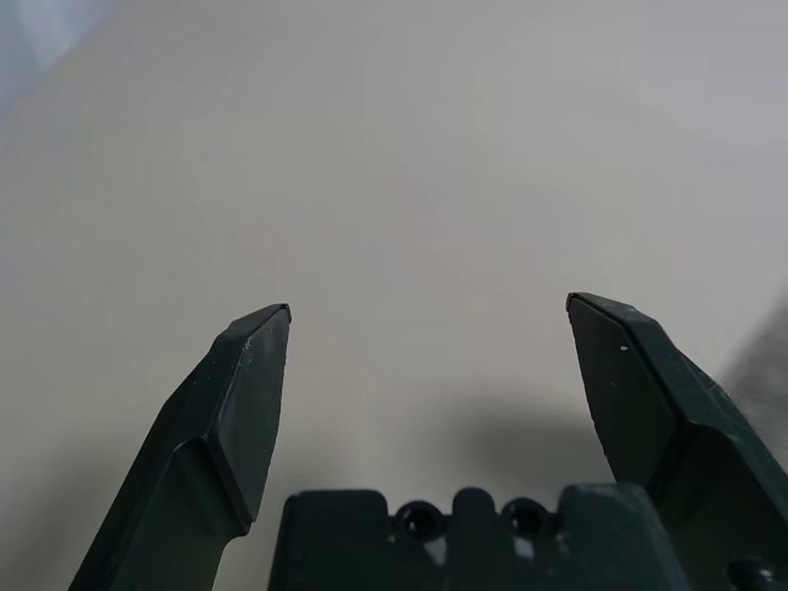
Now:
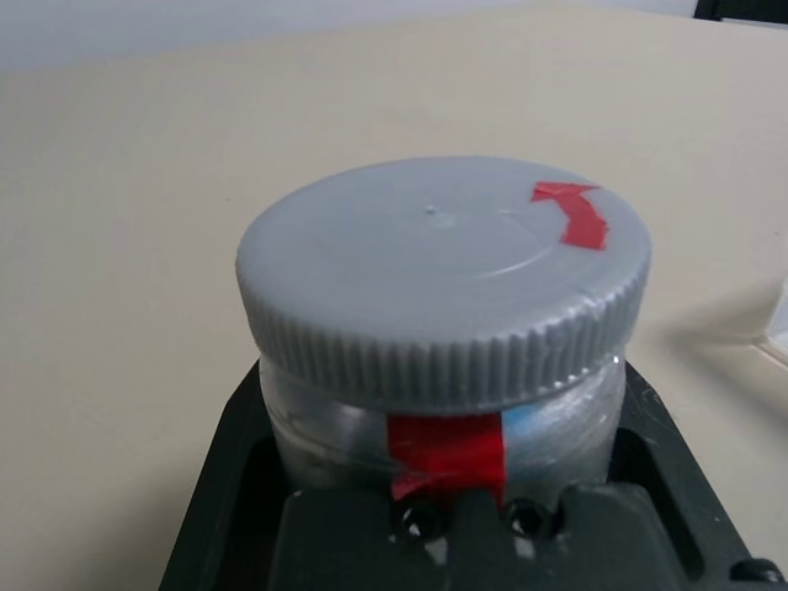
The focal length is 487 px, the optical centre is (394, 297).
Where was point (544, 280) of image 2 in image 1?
out of view
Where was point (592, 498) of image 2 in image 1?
on the gripper
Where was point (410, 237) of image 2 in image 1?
out of view
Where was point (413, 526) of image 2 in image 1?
on the gripper
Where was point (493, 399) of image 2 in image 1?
out of view
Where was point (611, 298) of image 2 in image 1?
out of view
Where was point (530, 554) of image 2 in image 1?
on the gripper
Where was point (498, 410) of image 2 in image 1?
out of view
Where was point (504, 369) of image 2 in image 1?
out of view
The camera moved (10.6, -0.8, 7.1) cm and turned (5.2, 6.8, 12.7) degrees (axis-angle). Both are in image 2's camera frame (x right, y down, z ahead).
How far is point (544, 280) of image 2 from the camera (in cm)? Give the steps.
Same point in image 1: out of view, so can't triangulate
Depth by eye ~ 6.4 cm
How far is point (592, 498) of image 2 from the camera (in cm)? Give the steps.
Same point in image 1: it moves with the camera, so can't triangulate
Depth by eye ~ 6.1 cm
